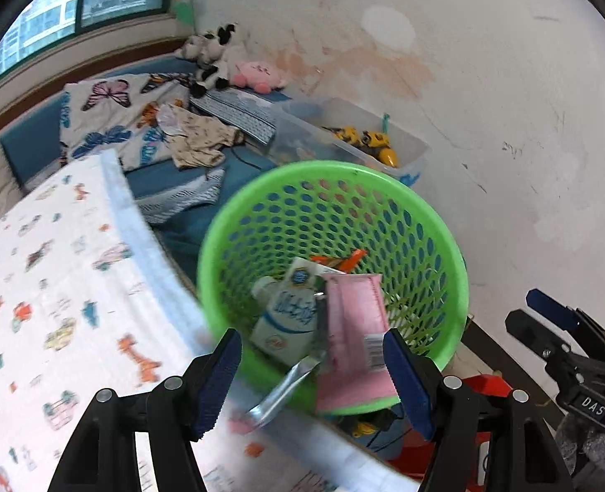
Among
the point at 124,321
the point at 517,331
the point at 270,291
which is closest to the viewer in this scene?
the point at 517,331

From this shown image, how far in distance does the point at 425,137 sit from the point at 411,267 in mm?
603

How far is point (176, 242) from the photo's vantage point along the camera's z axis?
612 millimetres

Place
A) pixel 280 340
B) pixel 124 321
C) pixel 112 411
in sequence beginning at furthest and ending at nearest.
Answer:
pixel 280 340
pixel 124 321
pixel 112 411

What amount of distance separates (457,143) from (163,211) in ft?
2.98

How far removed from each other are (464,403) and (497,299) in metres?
1.00

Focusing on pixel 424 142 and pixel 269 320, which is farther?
pixel 424 142

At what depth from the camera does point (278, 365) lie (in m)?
0.22

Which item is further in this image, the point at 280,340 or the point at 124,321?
the point at 280,340

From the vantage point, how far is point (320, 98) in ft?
2.79

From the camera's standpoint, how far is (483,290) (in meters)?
0.79

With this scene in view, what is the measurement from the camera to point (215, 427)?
0.15 meters

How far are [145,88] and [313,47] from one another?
68.4cm

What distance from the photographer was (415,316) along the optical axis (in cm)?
28.4

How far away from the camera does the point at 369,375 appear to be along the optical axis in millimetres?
167

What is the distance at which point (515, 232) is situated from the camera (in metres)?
0.62

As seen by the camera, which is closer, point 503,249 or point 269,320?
point 269,320

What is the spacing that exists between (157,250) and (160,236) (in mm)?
445

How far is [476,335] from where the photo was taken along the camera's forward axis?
89.9 centimetres

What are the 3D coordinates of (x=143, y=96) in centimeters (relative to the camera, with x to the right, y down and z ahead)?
(-64.4, -62.0, 75.7)

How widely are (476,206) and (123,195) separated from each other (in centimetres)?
90.7

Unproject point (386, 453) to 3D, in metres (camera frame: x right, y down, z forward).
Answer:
(0.180, 0.442, 0.392)

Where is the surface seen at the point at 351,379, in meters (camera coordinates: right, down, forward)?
(0.035, 0.097, 0.166)
